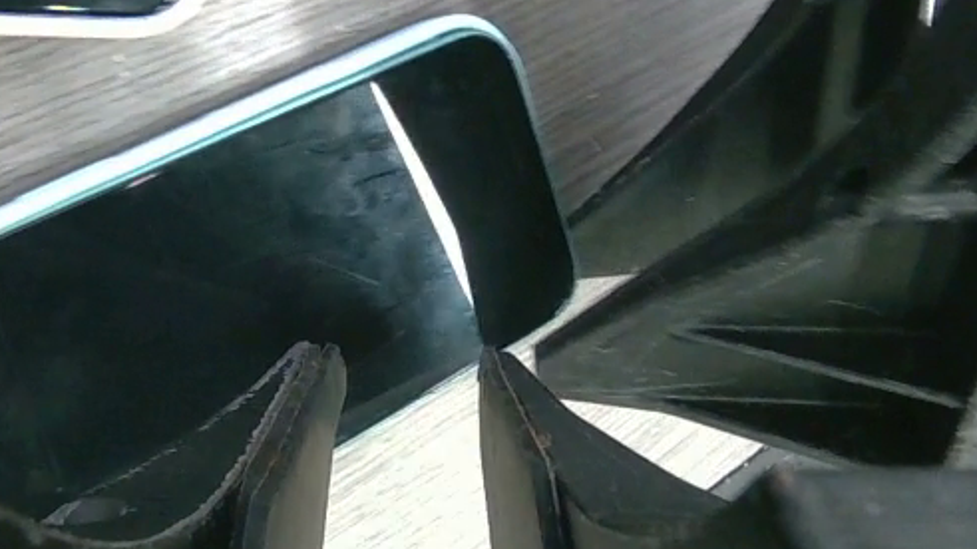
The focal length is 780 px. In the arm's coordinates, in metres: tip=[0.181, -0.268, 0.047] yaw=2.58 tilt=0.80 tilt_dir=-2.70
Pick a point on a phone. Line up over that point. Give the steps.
Phone: pixel (365, 209)
Spot straight below the gripper: (347, 327)
Error right in the picture: about 0.004 m
Error up in the picture: about 0.026 m
Picture right, in the arm's axes = (cos(yaw), sin(yaw)) = (cos(2.58), sin(2.58)) = (-0.846, 0.533)
Picture up, in the arm's axes = (-sin(yaw), cos(yaw)) = (-0.533, -0.846)
Move = error right * picture right + error up * picture up = 0.004 * (-0.846, 0.533) + 0.026 * (-0.533, -0.846) = (-0.017, -0.020) m
New position = tip + move = (0.181, -0.268) + (-0.017, -0.020) = (0.164, -0.288) m
Length of the move = sqrt((-0.017)^2 + (-0.020)^2) = 0.026 m
Lined up before moving (within 0.02 m)? 0.026 >= 0.02, so no
